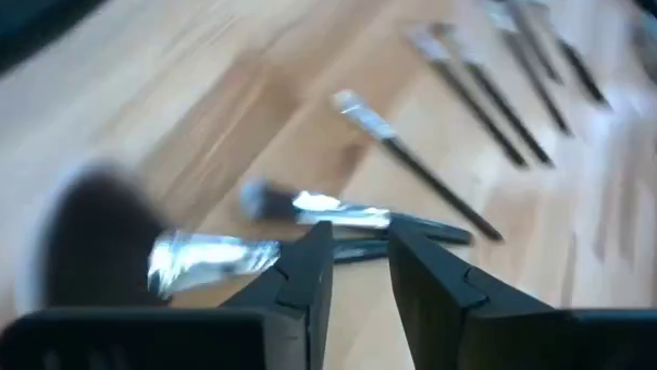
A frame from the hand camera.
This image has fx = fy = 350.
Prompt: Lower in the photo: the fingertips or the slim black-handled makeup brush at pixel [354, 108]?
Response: the fingertips

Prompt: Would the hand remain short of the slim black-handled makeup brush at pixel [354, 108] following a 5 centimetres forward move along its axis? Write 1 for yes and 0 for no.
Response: 1

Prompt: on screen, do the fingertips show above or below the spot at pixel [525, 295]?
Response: above

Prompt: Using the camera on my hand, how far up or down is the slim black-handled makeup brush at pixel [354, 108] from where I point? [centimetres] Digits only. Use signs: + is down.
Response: -2.4

